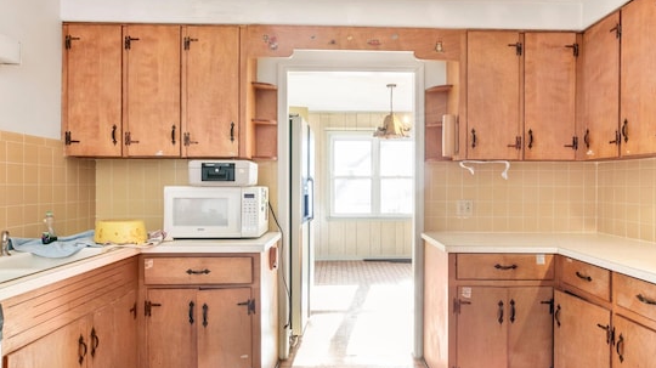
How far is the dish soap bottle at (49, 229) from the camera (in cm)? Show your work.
Edge pixels: (46, 212), (51, 243)
Physical size ≈ 16.5 cm
Size in the image = √((51 - 46)² + (243 - 212)²) = 31 px
Focal length ≈ 460 px
Distance = focal length × physical size / size in the image = 460 × 16.5 / 31 = 244.8 cm
